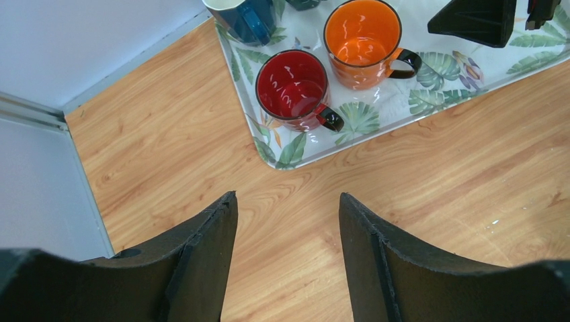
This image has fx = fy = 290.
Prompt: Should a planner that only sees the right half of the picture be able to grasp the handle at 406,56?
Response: yes

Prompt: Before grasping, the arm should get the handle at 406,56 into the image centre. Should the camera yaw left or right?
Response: right

